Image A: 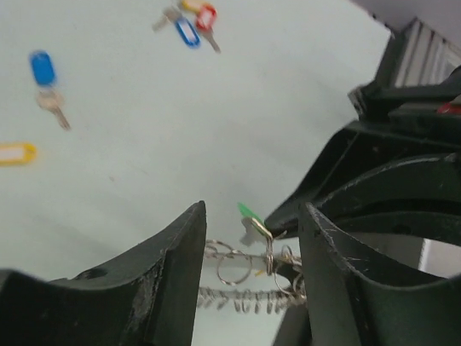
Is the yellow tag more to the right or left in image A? left
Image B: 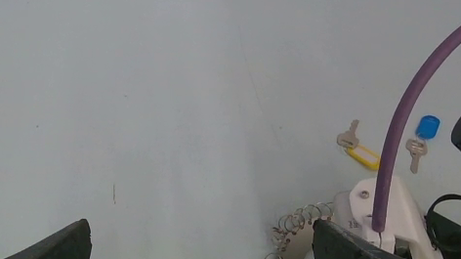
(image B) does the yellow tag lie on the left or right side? right
